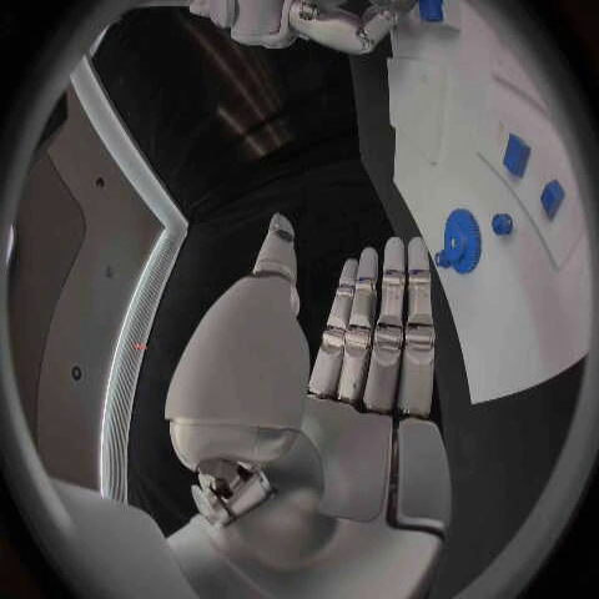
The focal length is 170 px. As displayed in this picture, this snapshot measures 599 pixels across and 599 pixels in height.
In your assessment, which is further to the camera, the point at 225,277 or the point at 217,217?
the point at 217,217

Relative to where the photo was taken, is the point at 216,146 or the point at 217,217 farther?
the point at 217,217

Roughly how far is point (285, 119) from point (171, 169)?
1.084 meters

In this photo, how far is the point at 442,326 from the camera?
0.228 meters

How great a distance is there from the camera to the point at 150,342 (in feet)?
3.861

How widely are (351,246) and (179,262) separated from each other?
5.046ft

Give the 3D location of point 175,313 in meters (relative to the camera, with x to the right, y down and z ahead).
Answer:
(-1.012, 0.087, 1.142)

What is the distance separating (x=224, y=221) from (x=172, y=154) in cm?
69.9

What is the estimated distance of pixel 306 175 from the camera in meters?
1.115

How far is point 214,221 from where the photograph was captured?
53.24 inches

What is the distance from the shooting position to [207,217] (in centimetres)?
143.6

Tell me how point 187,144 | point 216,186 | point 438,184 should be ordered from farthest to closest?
point 216,186, point 187,144, point 438,184

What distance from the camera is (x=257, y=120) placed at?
86.8cm

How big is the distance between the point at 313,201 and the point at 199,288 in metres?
0.940

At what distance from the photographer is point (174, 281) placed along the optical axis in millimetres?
1305

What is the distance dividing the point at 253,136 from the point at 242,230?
55.6 cm

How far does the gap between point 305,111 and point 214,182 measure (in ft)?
2.947

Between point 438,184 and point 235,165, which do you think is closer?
point 438,184

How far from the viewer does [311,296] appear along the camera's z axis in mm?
783

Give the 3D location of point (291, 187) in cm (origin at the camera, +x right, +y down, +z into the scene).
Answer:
(-7.3, -64.8, 112.0)

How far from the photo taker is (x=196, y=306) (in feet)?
3.479

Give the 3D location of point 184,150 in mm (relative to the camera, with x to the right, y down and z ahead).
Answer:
(-955, -978, 980)

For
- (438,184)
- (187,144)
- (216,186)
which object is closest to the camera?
(438,184)
